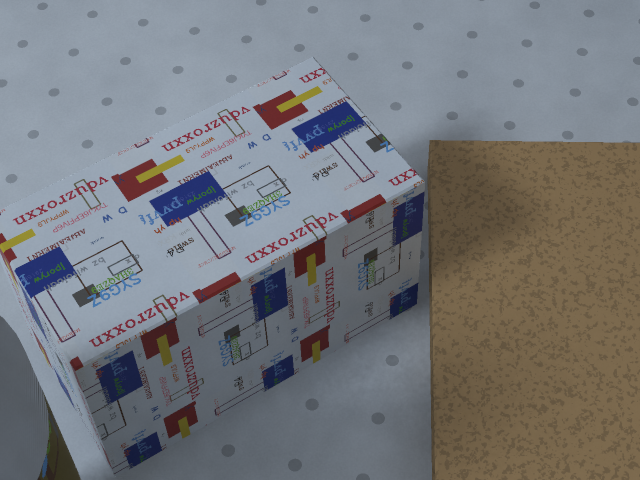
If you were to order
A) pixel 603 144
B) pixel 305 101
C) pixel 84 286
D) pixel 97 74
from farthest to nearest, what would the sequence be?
pixel 97 74, pixel 603 144, pixel 305 101, pixel 84 286

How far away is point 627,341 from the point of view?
1.448 ft

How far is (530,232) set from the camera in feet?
1.54

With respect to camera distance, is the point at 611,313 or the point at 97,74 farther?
the point at 97,74

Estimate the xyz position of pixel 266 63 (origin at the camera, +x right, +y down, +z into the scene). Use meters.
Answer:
(-0.024, -0.078, 0.553)

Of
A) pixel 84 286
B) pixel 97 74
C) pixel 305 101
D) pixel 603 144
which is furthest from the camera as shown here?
pixel 97 74

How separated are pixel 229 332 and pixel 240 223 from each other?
0.04m

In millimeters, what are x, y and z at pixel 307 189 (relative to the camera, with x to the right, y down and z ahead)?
(-4, -17, 413)

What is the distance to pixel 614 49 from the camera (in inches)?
21.73

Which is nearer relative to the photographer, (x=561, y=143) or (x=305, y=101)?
(x=305, y=101)

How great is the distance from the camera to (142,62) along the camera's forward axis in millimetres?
555

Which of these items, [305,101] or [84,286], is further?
[305,101]

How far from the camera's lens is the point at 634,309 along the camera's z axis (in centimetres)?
44.9

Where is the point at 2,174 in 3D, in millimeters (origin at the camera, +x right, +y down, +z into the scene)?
(-133, -27, 520)

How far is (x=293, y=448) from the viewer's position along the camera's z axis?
44.4cm

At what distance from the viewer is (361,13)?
56.9 centimetres

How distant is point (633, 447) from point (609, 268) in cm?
7.2

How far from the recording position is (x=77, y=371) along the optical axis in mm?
377

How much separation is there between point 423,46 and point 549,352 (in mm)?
175

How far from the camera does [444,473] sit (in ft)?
1.36

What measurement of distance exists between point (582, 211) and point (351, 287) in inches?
3.95

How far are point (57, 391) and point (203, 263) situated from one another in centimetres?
9.9

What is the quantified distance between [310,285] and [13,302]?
13.2cm
